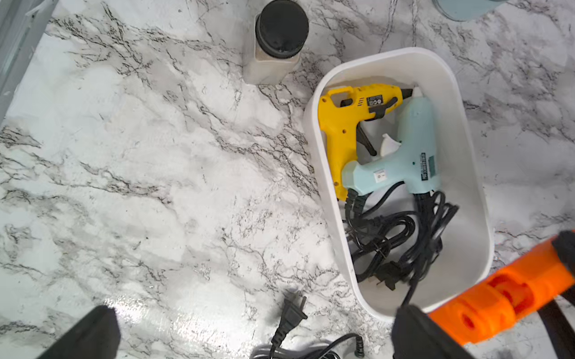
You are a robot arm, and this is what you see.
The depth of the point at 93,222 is thirty centimetres.
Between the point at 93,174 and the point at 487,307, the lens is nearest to the point at 487,307.
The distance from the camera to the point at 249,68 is twenty-nine centimetres.
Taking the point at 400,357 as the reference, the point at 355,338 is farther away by twenty-nine centimetres.
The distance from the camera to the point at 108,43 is twenty-nine centimetres.
